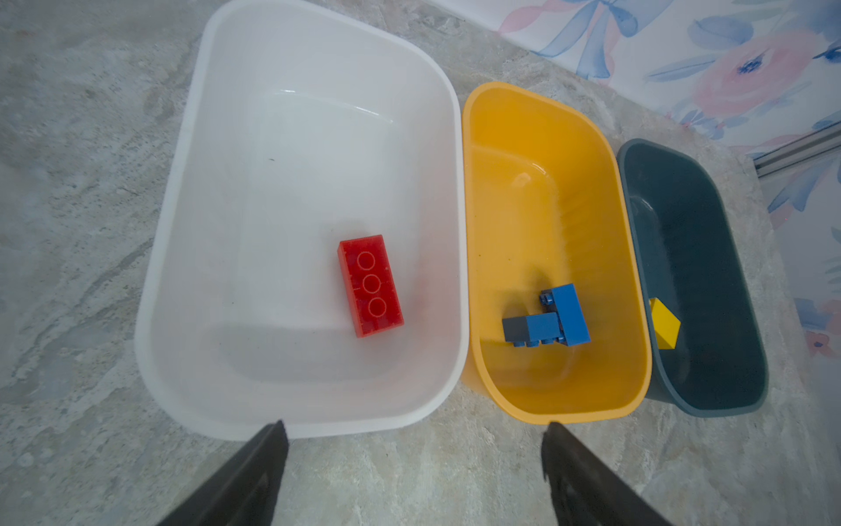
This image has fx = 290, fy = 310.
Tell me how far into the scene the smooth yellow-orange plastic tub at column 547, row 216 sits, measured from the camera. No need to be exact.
Looks like 31 centimetres.
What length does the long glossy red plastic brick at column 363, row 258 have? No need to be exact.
Somewhere around 6 centimetres.
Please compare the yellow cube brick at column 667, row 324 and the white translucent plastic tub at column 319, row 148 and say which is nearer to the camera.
The white translucent plastic tub sits closer.
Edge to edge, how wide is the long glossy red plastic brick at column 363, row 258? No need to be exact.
Just about 3 centimetres.
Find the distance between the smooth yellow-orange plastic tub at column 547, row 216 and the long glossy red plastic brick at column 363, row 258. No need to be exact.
21 centimetres
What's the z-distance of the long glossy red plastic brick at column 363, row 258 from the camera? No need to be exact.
That's 21 centimetres.
